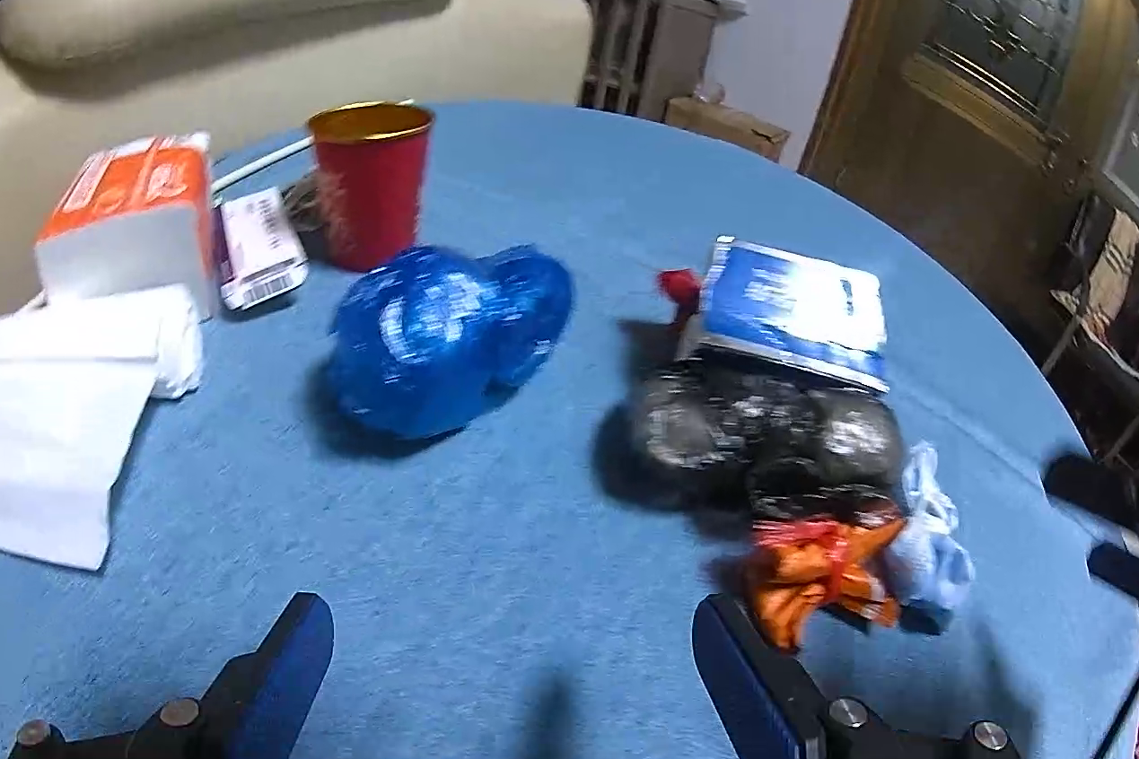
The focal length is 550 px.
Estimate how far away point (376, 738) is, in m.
0.139
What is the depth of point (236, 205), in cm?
29.4
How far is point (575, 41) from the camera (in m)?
0.710
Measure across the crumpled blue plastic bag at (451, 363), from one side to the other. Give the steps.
Real size ≈ 6.8 cm
Edge pixels: (451, 248), (451, 433)
Size in the image = 433 - 248 = 185 px
